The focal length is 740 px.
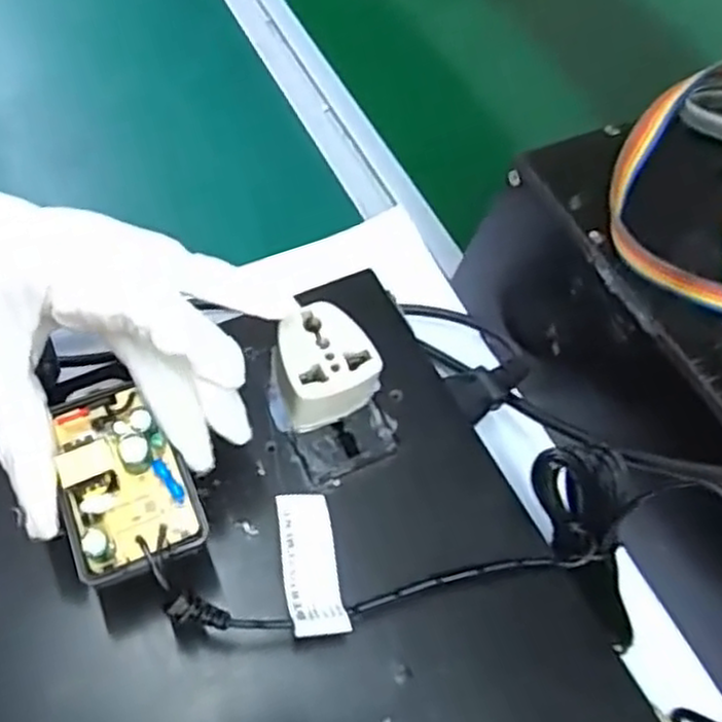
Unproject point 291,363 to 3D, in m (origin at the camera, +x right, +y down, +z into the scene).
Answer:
(-0.028, 0.000, 0.281)

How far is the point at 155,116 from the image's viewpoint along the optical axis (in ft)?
1.616

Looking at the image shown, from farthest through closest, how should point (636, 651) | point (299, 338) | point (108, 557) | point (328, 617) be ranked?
point (636, 651) > point (299, 338) > point (328, 617) > point (108, 557)

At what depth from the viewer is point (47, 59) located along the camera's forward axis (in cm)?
51.0

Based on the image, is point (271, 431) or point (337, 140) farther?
point (337, 140)

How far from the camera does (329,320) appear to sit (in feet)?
0.961

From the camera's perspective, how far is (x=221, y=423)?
0.818ft

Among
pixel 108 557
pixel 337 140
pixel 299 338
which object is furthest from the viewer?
pixel 337 140

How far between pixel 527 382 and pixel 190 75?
0.315 metres

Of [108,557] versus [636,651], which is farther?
[636,651]

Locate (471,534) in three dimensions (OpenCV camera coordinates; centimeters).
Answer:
(3.9, 6.6, 31.0)

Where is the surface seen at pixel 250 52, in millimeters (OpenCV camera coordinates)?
(-79, -217, 497)

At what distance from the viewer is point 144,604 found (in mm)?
290

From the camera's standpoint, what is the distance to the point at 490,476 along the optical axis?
12.49 inches

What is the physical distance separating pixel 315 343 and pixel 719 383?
14.1cm

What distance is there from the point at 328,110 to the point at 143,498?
0.323 meters

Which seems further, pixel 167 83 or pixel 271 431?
pixel 167 83

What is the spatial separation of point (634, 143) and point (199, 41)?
0.324 meters

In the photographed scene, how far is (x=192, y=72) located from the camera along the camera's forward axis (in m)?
0.496

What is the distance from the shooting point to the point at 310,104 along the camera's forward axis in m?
0.477

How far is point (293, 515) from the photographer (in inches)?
10.35

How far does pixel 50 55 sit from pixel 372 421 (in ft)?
1.319

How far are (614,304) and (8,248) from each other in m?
0.230
